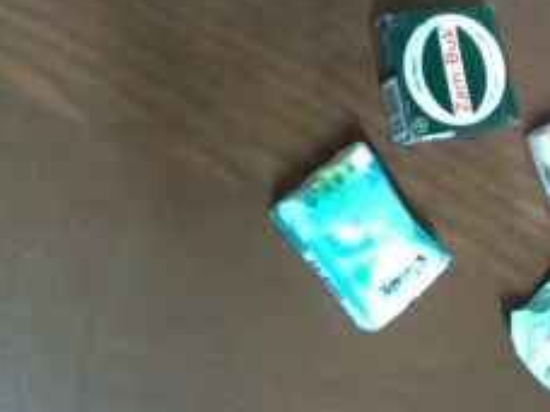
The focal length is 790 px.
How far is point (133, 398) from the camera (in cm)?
34.8
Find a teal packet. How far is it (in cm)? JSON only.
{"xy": [348, 225], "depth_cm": 35.5}
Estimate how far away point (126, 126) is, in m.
0.36
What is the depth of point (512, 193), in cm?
42.3
